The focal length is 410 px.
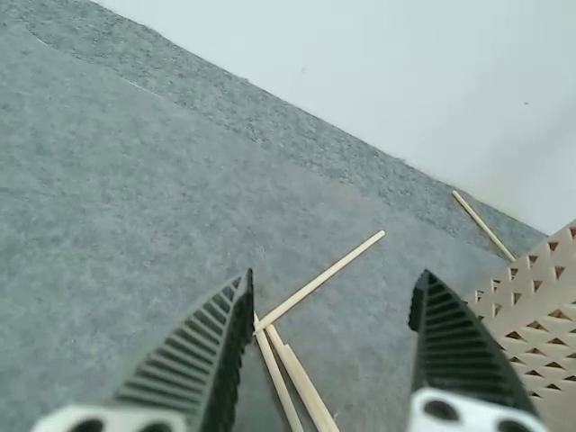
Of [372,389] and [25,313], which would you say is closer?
[25,313]

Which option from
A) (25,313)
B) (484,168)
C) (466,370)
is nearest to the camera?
(466,370)

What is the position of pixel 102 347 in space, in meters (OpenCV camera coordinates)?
(-0.077, 0.058, 0.178)

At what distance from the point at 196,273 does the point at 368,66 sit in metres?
0.31

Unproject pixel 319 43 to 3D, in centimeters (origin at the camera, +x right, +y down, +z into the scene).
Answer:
(3.9, -16.8, 40.4)

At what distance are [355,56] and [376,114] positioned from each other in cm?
7.3

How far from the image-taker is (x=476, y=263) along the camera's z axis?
36.1 cm

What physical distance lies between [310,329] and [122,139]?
0.16 meters

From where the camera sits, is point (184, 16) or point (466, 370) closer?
point (466, 370)

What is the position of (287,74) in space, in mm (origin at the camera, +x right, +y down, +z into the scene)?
(8, -145, 425)

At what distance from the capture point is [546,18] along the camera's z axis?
1.245 feet

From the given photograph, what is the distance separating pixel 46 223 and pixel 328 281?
0.16 m

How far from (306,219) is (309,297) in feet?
0.18

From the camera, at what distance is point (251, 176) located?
270 millimetres

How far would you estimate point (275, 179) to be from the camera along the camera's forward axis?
0.28 meters

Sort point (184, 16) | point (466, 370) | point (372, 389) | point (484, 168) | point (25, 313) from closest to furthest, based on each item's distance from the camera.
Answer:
point (466, 370), point (25, 313), point (372, 389), point (184, 16), point (484, 168)

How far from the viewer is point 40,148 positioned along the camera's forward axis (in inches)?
8.39

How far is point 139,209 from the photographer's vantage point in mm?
223

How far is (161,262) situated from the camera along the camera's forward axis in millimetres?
212

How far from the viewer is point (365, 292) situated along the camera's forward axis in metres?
0.27

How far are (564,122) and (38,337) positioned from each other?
1.739 feet

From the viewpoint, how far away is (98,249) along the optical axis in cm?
19.9
